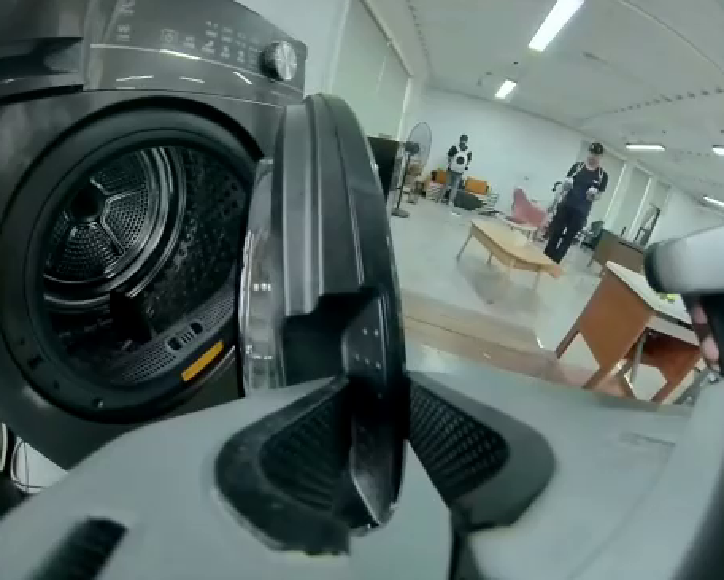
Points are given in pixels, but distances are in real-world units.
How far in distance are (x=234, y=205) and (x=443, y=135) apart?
5758 mm

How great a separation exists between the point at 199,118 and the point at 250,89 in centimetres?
9.8

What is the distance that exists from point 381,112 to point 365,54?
3.990 ft

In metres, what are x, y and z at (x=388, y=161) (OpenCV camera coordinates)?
(0.276, -1.365, 2.311)

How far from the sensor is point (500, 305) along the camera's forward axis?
6.150ft

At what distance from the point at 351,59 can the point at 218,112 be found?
2.711 m

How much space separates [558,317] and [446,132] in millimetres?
4644

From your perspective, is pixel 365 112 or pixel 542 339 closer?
pixel 542 339

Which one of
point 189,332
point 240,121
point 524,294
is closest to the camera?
point 240,121

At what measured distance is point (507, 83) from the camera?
269.2cm

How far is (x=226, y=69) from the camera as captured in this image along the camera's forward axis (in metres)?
0.210

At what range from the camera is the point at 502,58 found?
2380 millimetres

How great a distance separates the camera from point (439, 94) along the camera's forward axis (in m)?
4.183

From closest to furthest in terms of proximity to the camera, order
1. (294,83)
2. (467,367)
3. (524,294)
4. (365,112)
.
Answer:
(294,83)
(467,367)
(524,294)
(365,112)

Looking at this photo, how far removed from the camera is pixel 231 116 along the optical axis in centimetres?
25.8

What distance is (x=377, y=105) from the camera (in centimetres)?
296.7

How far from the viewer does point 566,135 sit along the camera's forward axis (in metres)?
3.713

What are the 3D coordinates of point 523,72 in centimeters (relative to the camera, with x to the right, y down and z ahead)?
(269.4, -354.1, 253.3)

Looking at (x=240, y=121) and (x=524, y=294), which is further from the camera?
(x=524, y=294)

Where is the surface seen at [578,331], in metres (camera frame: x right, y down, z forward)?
(1.146, 0.252, 1.016)

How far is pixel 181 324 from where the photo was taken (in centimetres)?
40.5

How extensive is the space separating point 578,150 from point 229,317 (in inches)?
271.29

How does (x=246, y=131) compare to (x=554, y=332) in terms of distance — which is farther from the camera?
(x=554, y=332)
